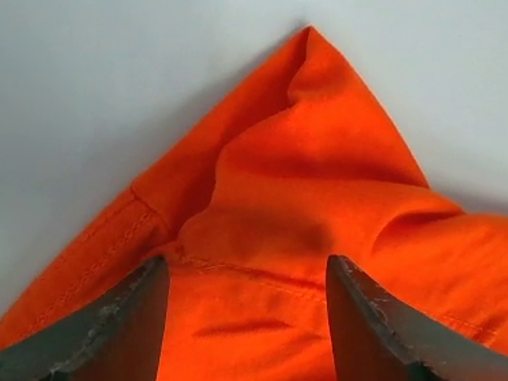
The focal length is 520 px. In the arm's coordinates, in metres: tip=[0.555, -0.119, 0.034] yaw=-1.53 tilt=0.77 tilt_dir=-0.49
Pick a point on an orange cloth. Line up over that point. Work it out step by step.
Orange cloth: at (287, 189)
Where the gripper would land: (227, 257)
Gap right in the image ≈ 0.022 m
Gap up in the image ≈ 0.018 m
Image right, in the arm's axes = (cos(yaw), sin(yaw)) = (cos(-1.53), sin(-1.53)) = (0.041, -0.999)
Image up, in the arm's axes = (-sin(yaw), cos(yaw)) = (0.999, 0.041)
Move = gap right · image right + gap up · image up = 0.022 · (0.041, -0.999) + 0.018 · (0.999, 0.041) = (0.019, -0.021) m
New position = tip + move = (0.555, -0.119) + (0.019, -0.021) = (0.574, -0.140) m
Length of the move = √(0.019² + (-0.021)²) = 0.028 m
Lined up to begin with (within 0.02 m)? 0.028 ≥ 0.02, so no
